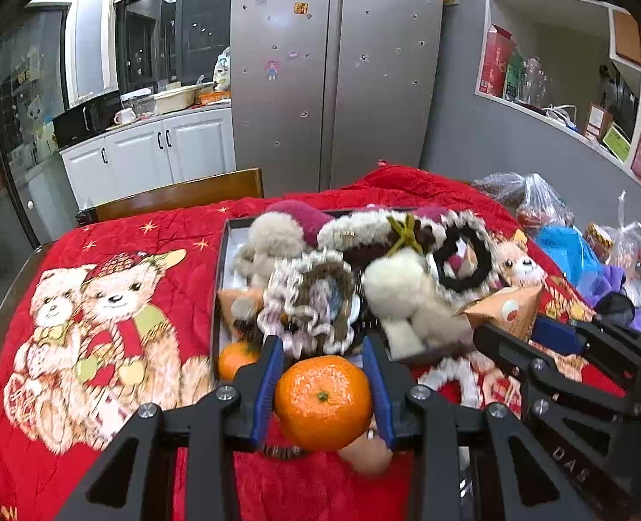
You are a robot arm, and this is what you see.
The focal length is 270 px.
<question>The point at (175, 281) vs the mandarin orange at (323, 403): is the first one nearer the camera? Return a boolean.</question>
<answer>false</answer>
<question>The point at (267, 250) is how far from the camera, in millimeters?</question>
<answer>~249 mm</answer>
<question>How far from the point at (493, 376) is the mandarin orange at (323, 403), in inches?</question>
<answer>~8.9 in</answer>
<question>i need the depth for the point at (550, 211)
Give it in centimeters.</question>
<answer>~41.3 cm</answer>
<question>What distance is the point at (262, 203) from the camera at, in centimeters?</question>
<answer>~41.9 cm</answer>
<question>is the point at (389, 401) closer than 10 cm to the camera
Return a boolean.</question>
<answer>true</answer>
